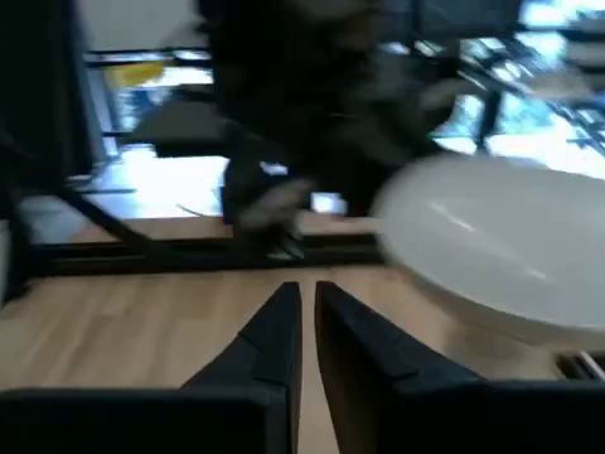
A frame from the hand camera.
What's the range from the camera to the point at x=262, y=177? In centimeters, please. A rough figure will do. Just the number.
21
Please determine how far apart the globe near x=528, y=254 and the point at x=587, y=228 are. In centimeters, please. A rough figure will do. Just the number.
2
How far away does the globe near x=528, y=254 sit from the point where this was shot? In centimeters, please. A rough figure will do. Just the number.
13
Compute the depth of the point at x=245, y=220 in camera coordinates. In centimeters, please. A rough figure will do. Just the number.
20
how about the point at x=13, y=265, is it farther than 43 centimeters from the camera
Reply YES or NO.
YES
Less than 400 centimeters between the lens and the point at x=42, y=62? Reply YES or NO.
YES
